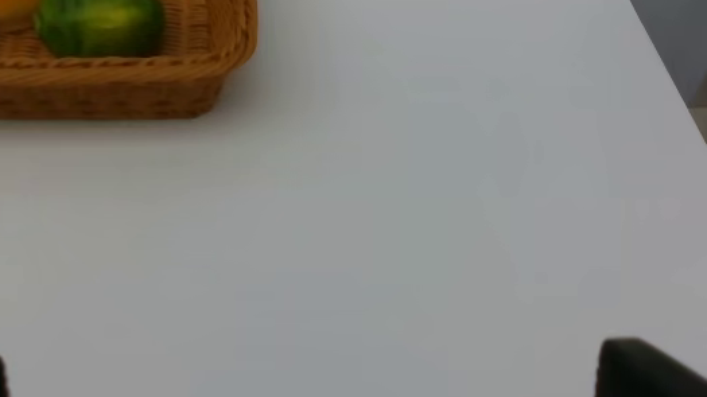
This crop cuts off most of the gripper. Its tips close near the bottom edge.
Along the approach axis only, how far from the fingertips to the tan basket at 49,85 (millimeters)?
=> 368
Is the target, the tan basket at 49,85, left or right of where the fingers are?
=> left
